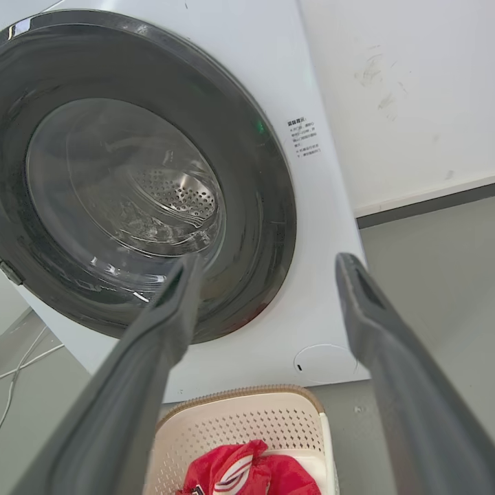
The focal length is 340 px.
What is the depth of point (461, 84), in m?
0.87
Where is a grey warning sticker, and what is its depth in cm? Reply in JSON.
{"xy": [303, 133], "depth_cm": 41.1}
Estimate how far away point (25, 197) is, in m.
0.52
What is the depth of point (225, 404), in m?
0.59
